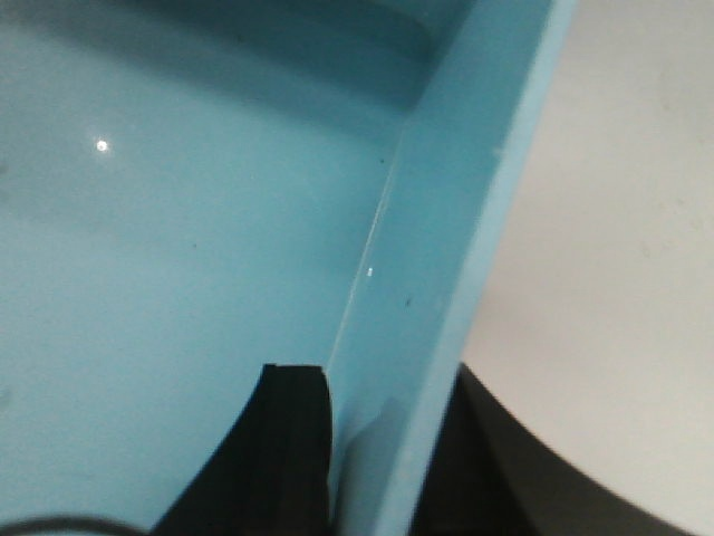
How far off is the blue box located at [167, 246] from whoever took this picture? The camera is 0.181 m from the blue box located at [167, 246].
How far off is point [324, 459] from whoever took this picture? The camera is 0.082 m from point [324, 459].
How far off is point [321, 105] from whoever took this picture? The camera is 0.189 m from point [321, 105].
